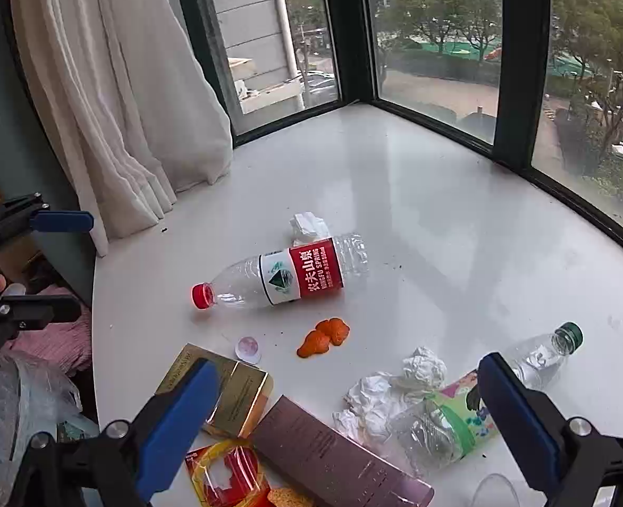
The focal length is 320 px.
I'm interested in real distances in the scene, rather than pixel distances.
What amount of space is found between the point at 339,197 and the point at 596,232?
1.434ft

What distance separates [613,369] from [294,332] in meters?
0.386

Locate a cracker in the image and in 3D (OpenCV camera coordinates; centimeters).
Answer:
(290,501), at (-2.6, 22.0, 22.6)

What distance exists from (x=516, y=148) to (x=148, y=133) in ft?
2.259

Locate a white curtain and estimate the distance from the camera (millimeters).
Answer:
(113, 83), 442 millimeters

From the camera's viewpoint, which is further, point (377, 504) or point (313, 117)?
point (313, 117)

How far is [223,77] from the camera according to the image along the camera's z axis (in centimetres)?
67.0

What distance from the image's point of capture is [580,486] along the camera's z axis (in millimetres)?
36

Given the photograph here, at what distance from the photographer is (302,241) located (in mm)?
449

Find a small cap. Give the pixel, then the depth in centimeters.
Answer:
(249, 349), 34.9 centimeters

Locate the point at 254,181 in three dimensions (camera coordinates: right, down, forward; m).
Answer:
(-0.115, -0.145, 0.630)

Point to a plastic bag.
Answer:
(8, 420)

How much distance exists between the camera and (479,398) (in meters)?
0.209

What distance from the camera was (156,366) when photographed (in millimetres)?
365

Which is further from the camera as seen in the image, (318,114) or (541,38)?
(318,114)

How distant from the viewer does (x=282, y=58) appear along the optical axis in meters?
0.708

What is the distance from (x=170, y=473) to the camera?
0.069 metres

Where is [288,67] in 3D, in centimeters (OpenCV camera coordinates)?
(-7.1, -47.6, 73.0)

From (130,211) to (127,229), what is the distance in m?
0.052

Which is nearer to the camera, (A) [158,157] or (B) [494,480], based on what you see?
(B) [494,480]

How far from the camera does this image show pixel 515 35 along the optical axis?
0.345 meters

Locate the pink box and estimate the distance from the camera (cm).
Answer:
(345, 467), 22.1 cm
